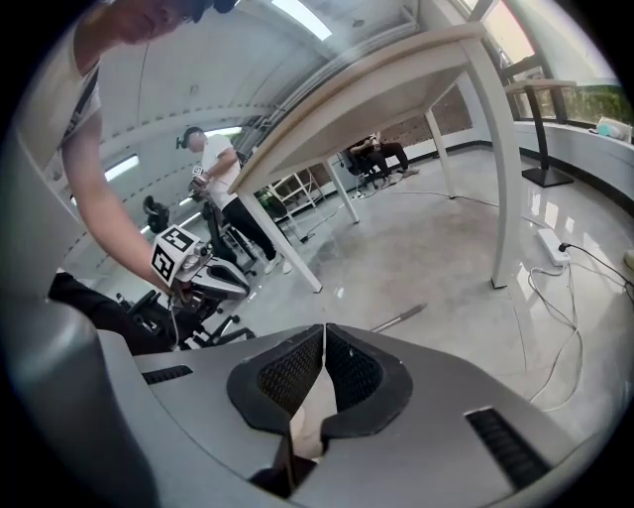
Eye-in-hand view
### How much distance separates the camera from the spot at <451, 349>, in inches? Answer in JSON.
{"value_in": 13.0}

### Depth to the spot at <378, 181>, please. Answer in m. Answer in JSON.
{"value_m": 2.451}

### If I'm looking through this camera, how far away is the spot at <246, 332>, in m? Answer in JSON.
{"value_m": 0.808}

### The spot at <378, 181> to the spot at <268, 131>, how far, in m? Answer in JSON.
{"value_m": 3.114}

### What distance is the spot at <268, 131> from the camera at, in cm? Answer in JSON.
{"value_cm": 313.6}

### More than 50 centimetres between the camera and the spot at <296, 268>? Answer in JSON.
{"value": true}

